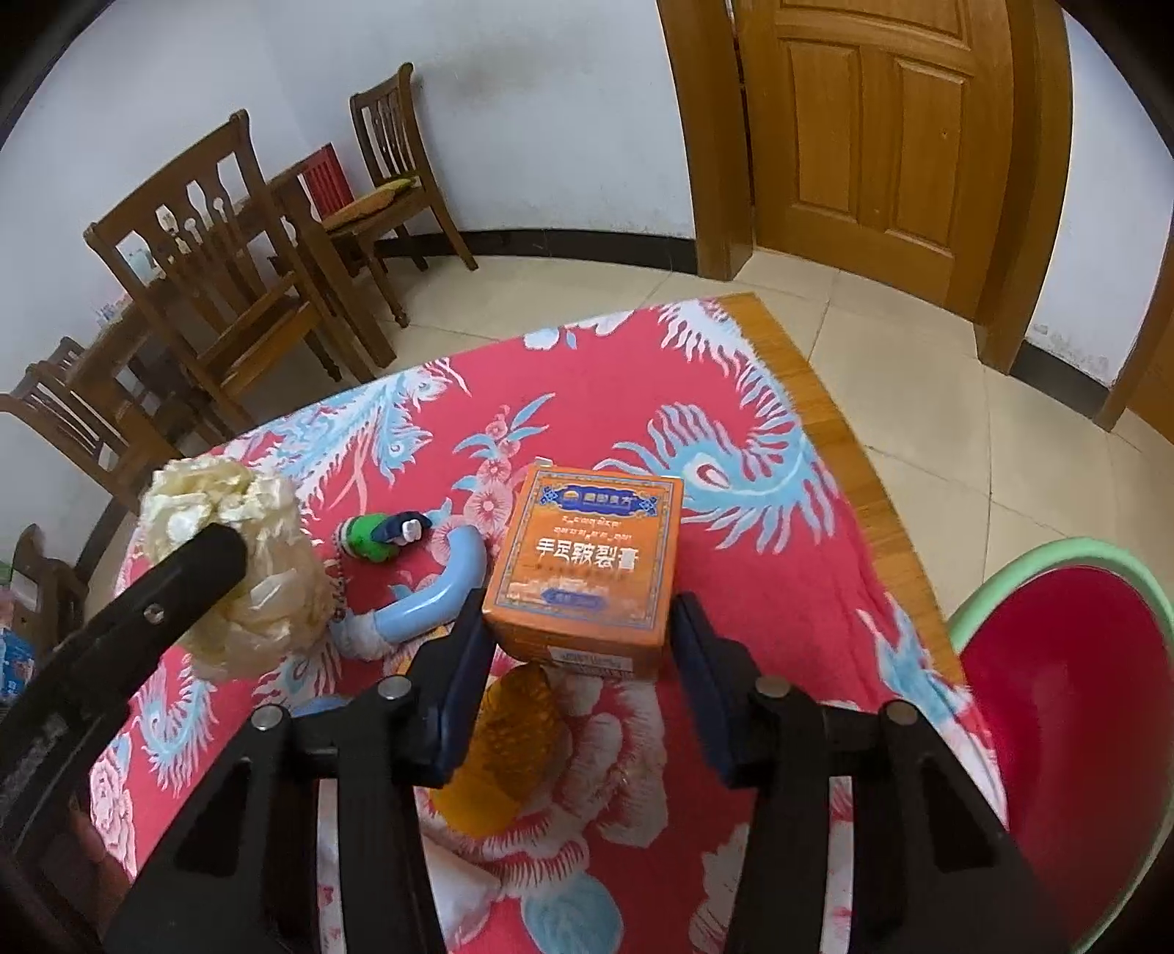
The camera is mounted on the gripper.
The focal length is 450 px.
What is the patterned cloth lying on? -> A wooden table
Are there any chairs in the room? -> Yes, there are several wooden chairs.
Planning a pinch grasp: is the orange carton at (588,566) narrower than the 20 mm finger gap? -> No.
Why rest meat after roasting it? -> Resting lets the juices settle so the meat stays moist when it's cut.
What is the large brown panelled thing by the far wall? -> A wooden door
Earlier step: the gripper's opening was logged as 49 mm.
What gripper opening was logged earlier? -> The gripper's opening was logged as 49 mm.
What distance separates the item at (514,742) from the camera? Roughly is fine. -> 111 mm.
